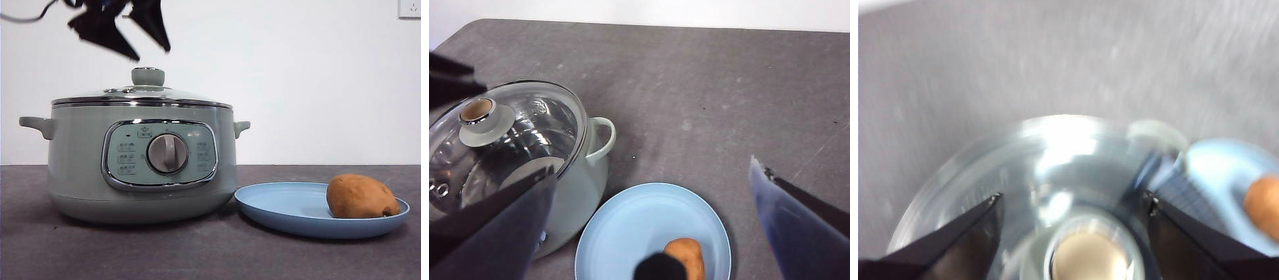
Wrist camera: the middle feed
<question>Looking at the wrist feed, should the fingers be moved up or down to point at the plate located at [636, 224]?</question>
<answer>down</answer>
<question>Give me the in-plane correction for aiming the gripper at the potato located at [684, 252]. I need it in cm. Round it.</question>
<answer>right by 4, down by 21</answer>
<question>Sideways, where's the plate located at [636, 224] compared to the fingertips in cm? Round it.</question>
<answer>left by 3</answer>
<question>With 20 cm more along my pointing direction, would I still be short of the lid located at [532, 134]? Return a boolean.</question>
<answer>True</answer>
